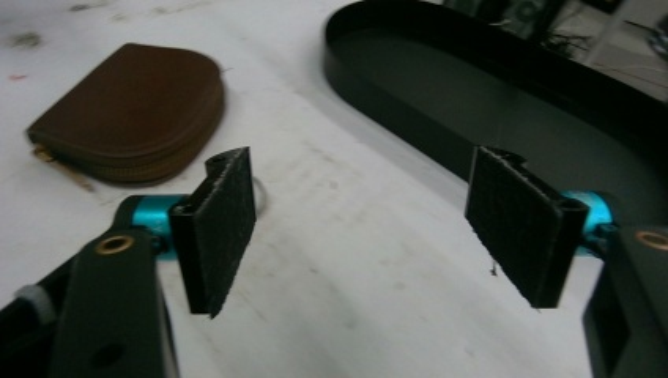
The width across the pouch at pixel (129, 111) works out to 10.8 cm.
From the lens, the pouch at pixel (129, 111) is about 19.9 cm away.
